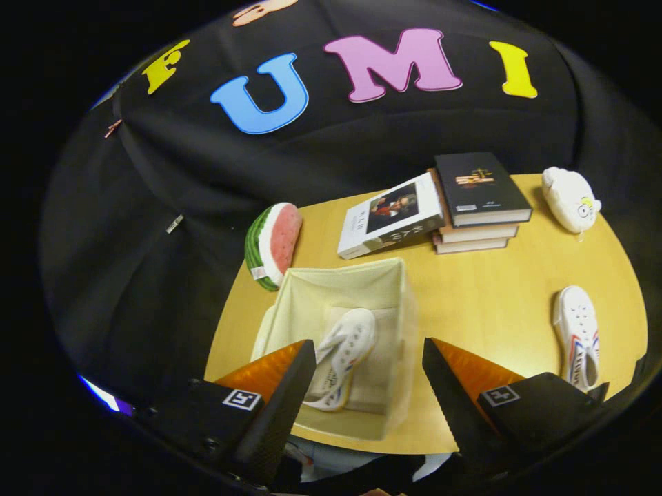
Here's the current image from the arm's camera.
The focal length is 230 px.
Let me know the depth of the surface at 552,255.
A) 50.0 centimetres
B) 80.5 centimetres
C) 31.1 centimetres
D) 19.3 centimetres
C
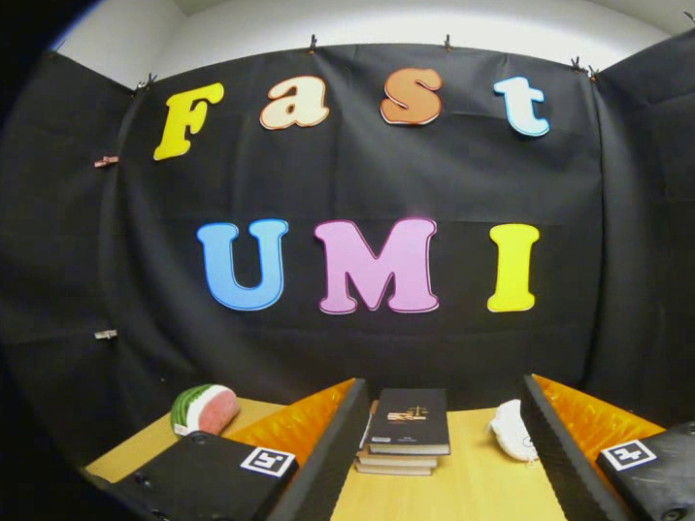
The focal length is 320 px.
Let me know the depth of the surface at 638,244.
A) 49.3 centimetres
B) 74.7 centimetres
B
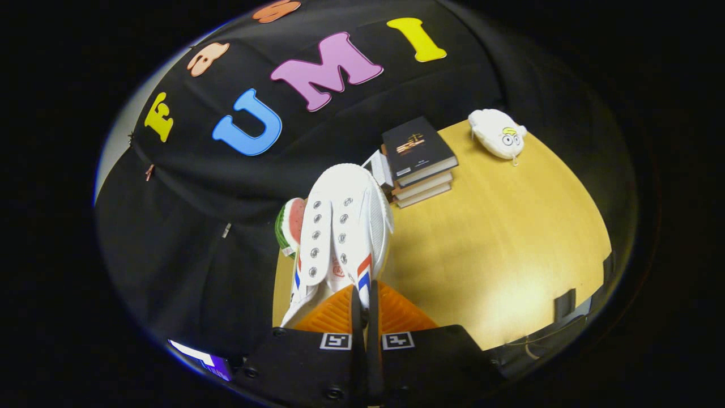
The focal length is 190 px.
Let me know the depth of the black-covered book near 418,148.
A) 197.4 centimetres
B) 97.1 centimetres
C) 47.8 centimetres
C
